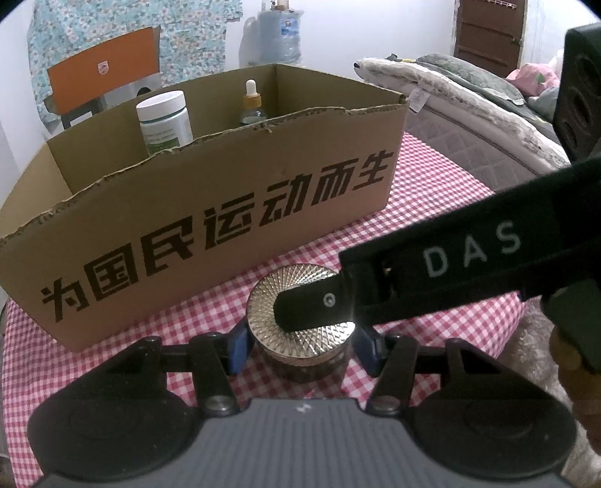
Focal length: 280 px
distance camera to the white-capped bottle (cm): 22.4
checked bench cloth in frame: yes
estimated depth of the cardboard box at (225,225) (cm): 17.1
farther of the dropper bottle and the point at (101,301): dropper bottle
